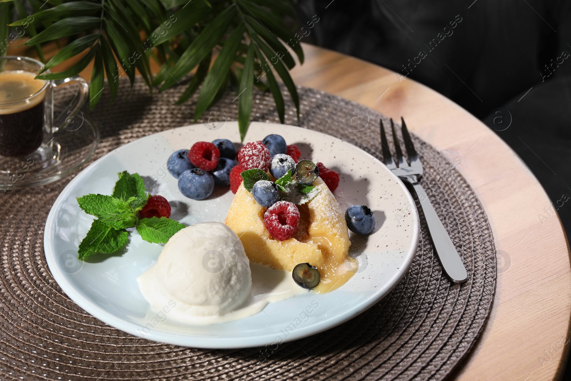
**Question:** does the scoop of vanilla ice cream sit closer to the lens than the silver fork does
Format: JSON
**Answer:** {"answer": true}

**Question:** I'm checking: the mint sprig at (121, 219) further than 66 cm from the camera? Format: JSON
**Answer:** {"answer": false}

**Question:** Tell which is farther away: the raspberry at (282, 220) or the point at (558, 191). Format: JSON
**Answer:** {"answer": "point at (558, 191)"}

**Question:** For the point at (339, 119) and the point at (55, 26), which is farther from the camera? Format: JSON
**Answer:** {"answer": "point at (339, 119)"}

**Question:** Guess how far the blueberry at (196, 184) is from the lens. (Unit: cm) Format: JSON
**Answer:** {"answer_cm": 43.5}

